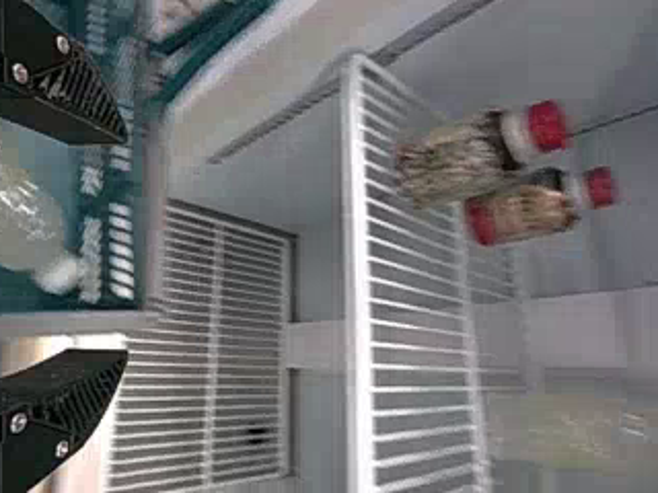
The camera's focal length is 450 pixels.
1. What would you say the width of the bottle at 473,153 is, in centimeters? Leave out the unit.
5.7
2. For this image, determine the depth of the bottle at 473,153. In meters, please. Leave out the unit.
0.339
